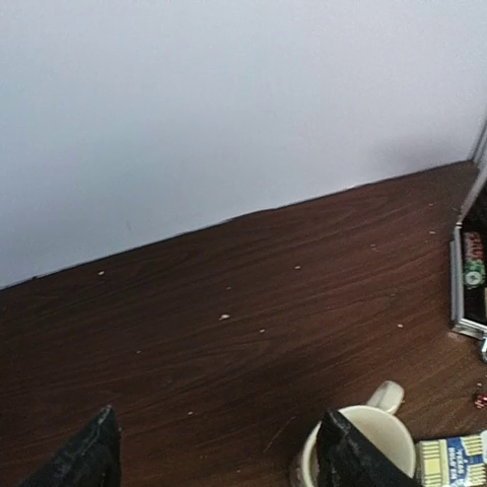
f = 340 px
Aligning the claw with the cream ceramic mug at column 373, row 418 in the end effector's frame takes 131 millimetres right and 139 millimetres down.
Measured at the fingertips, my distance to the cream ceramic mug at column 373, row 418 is 217 millimetres.
